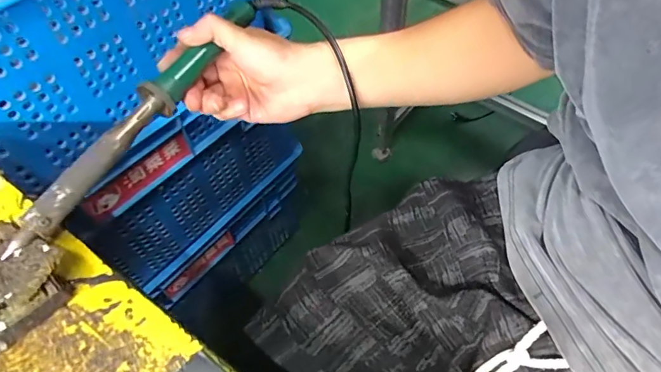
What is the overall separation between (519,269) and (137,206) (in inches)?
19.57

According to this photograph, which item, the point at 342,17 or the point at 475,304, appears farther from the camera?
the point at 342,17

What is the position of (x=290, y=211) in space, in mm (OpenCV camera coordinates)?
(-96, 62, 1109)

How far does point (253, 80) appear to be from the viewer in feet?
1.278

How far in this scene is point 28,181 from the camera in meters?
0.496

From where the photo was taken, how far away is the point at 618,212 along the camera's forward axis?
0.312m

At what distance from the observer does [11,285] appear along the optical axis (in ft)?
0.959

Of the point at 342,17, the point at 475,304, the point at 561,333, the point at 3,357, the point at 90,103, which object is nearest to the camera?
the point at 3,357

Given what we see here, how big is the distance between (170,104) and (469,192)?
0.970 ft

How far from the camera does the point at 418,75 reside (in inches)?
16.38

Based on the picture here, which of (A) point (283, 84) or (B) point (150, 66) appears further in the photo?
(B) point (150, 66)

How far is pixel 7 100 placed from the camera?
433 mm

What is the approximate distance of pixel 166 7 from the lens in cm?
50.0

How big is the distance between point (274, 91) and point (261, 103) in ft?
0.064

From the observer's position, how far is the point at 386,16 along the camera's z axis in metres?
0.891

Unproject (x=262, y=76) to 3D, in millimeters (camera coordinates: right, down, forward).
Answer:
(-57, -93, 386)

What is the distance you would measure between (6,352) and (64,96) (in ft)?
0.897

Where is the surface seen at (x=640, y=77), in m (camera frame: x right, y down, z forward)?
(0.165, -0.058, 0.230)

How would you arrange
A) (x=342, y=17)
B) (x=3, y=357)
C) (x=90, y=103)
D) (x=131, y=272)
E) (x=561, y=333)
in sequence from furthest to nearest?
(x=342, y=17) → (x=131, y=272) → (x=90, y=103) → (x=561, y=333) → (x=3, y=357)

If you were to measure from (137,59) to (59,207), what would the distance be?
256 mm

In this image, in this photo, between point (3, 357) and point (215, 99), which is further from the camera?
point (215, 99)

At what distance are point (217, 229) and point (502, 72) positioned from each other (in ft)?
1.925

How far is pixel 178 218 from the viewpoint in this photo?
74.0 centimetres
